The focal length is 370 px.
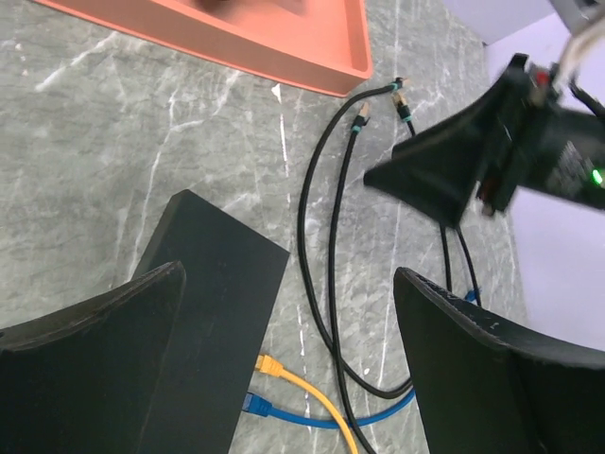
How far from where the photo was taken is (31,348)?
0.068 metres

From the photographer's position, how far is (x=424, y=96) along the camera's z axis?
564 millimetres

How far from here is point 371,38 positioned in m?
0.487

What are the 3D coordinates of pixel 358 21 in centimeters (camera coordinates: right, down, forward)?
(6.4, -23.0, 40.5)

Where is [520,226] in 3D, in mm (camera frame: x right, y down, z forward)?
(461, -6, 772)

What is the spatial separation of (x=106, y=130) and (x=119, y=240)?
74 millimetres

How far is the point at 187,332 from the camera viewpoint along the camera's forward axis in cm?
23.5

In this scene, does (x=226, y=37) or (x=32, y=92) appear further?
(x=226, y=37)

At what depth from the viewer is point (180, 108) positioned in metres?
0.283

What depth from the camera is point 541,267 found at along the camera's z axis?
749mm

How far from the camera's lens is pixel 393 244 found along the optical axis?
448mm

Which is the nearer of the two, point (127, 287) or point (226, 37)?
point (127, 287)

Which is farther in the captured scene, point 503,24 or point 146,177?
point 503,24

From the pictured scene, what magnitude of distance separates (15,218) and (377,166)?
226mm

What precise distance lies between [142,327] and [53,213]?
147 mm

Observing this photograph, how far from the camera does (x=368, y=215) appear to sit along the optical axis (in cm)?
42.2

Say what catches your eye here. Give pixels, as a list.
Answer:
- blue cable [257,407]
- yellow cable [272,365]

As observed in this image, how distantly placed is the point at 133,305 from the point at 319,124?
31.8 centimetres
